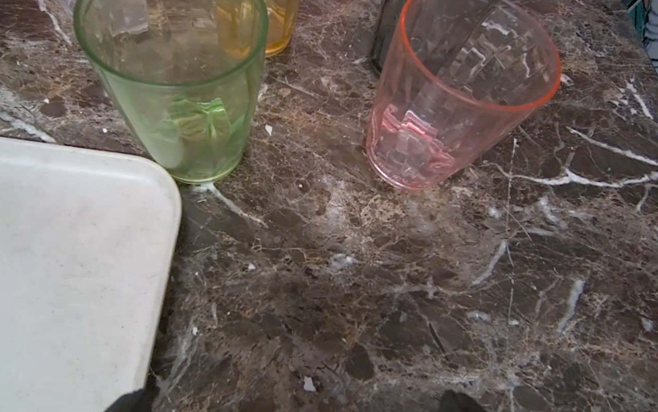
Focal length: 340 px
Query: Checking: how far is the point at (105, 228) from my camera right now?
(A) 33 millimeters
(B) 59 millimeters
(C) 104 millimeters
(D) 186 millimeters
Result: (D) 186 millimeters
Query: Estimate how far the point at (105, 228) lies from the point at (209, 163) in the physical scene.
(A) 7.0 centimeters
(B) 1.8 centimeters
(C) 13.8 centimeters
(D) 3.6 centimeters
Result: (A) 7.0 centimeters
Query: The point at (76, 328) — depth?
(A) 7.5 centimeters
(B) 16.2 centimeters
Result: (B) 16.2 centimeters
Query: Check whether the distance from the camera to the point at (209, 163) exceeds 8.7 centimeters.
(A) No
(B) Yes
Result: (B) Yes
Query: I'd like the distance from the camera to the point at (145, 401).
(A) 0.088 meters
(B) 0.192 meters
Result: (A) 0.088 meters
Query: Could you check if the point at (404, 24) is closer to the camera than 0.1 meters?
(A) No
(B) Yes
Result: (A) No
